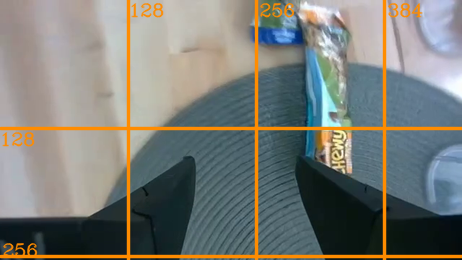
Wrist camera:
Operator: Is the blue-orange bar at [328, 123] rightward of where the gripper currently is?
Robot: yep
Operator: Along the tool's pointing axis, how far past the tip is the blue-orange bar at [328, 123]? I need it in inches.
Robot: 2.2
